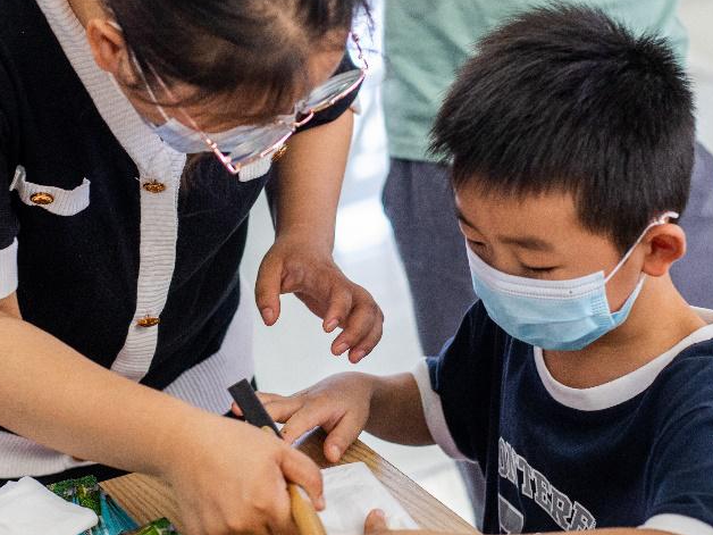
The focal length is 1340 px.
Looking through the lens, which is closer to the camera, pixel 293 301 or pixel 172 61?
pixel 172 61

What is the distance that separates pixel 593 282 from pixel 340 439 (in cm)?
28

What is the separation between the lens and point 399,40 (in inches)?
66.0

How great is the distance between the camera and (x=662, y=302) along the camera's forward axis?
1273mm

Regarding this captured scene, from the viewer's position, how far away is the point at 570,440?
1.28 metres

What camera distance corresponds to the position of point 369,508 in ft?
3.80

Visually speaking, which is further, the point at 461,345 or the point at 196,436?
the point at 461,345

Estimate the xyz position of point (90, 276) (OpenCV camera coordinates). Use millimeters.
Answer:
(-243, 8, 1220)

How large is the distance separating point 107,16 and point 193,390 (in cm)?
50

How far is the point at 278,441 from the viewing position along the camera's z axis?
40.9 inches

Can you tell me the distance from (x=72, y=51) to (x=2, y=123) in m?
0.08

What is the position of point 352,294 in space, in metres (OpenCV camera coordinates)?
(0.00, 0.03, 1.35)

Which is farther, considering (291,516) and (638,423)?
(638,423)

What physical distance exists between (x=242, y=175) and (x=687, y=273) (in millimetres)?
667

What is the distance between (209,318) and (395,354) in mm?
1507

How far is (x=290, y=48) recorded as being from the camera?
3.17ft

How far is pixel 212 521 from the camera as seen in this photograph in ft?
3.34

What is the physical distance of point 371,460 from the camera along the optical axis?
126 cm

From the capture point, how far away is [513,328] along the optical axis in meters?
1.26

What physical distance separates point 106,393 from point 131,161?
227 mm

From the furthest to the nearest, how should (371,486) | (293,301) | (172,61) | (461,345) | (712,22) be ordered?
(712,22)
(293,301)
(461,345)
(371,486)
(172,61)

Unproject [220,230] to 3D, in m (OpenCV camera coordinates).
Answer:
(-0.13, -0.04, 1.27)

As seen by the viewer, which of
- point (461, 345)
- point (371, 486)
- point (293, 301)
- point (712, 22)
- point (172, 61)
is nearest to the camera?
point (172, 61)
